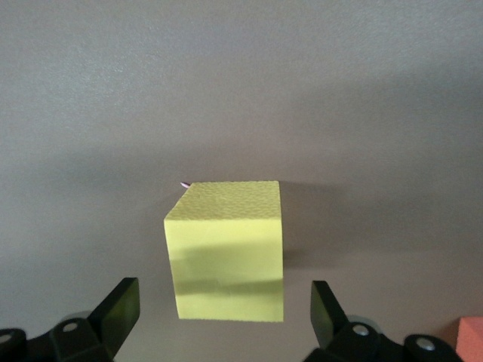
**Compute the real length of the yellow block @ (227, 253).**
close to 83 mm

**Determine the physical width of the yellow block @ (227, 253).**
Something like 58 mm.

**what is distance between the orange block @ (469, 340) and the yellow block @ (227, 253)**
Just about 196 mm.

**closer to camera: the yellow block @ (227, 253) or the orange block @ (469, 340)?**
It's the yellow block.

